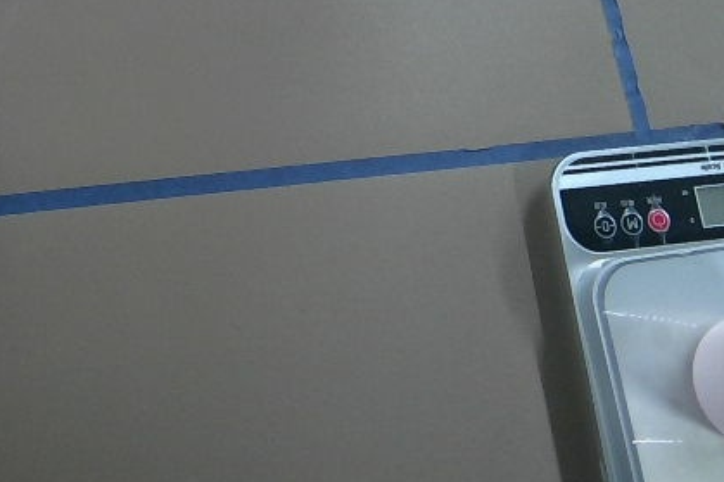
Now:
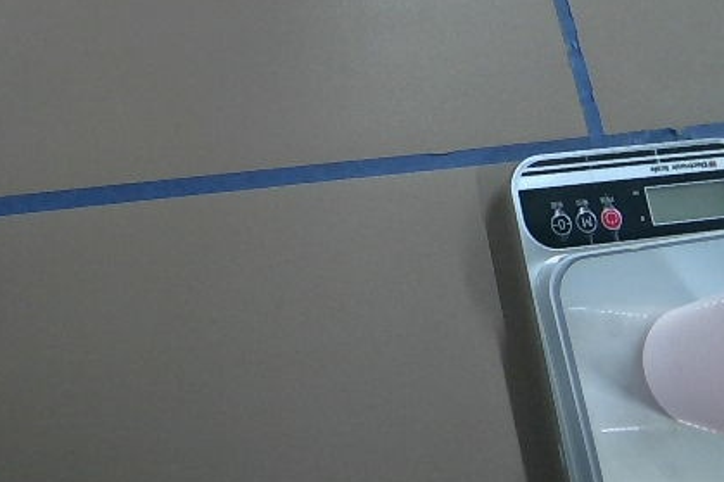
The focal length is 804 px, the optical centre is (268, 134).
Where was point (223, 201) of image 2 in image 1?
[246, 199]
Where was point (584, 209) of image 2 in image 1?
[630, 210]
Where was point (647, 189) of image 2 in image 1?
[697, 188]
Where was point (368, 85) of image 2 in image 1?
[399, 76]
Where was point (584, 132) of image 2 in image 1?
[630, 126]
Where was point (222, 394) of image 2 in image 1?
[243, 403]
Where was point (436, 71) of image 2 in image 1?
[471, 62]
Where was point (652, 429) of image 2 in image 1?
[702, 446]
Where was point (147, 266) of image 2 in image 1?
[166, 268]
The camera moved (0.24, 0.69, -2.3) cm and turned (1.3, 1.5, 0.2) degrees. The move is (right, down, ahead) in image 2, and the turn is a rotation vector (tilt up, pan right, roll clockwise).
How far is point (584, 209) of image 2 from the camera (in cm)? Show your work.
In image 1: (630, 210)
Lens distortion: small
Without the rotation = (630, 210) rotated by (-1.3, -1.5, -0.2) degrees = (606, 226)
Shift in x = 606 − 584 = 22 px
Pixels from centre = 606 − 268 = 338 px
Depth = (focal length × move right − pixels from centre × move ahead) / shift = (804 × 0.24 − 338 × (-2.3)) / 22 = (192.96 − (-777.4)) / 22 = 970.36 / 22 = 44.1 cm
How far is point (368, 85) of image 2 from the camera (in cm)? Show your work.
In image 1: (399, 76)
Lens distortion: small
Without the rotation = (399, 76) rotated by (-1.3, -1.5, -0.2) degrees = (377, 94)
Shift in x = 377 − 368 = 9 px, too small to triangulate
Depth by eye ≈ 45.5 cm
